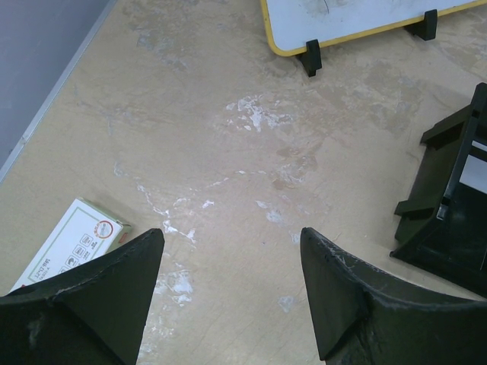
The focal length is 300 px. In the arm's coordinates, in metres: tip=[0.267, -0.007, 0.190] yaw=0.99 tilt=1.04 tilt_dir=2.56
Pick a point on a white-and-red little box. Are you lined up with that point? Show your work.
White-and-red little box: pixel (72, 243)
Going straight down, the gripper lands at: (235, 242)
Error right in the image: about -0.155 m
Error up in the image: about -0.004 m
Image right, in the arm's axes = (cos(yaw), sin(yaw)) = (cos(0.99), sin(0.99)) = (0.549, 0.836)
Image up, in the arm's axes = (-sin(yaw), cos(yaw)) = (-0.836, 0.549)
Move = error right * image right + error up * image up = -0.155 * (0.549, 0.836) + (-0.004) * (-0.836, 0.549) = (-0.082, -0.132) m
Goal = tip + move = (0.267, -0.007) + (-0.082, -0.132) = (0.185, -0.139) m
Length of the move = sqrt((-0.082)^2 + (-0.132)^2) = 0.155 m
Lined up (within 0.02 m)? 0.155 >= 0.02, so no
